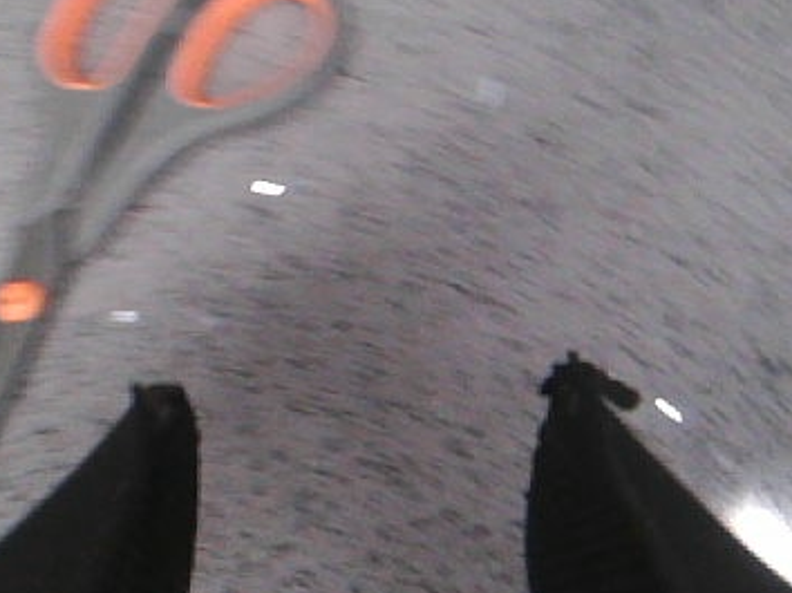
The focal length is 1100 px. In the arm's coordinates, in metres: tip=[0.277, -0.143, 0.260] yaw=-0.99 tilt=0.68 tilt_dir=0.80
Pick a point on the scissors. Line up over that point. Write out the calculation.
Scissors: pixel (130, 108)
Going straight down, the gripper lands at: (450, 490)
Offset right in the image ≈ -0.086 m
Offset up in the image ≈ 0.095 m
Image right, in the arm's axes = (cos(yaw), sin(yaw)) = (cos(-0.99), sin(-0.99)) = (0.549, -0.836)
Image up, in the arm's axes = (-sin(yaw), cos(yaw)) = (0.836, 0.549)
Move = offset right · image right + offset up · image up = -0.086 · (0.549, -0.836) + 0.095 · (0.836, 0.549) = (0.032, 0.124) m
New position = tip + move = (0.277, -0.143) + (0.032, 0.124) = (0.309, -0.019) m
Distance to move = √(0.032² + 0.124²) = 0.128 m
Lined up already (within 0.02 m)? 0.128 ≥ 0.02, so no
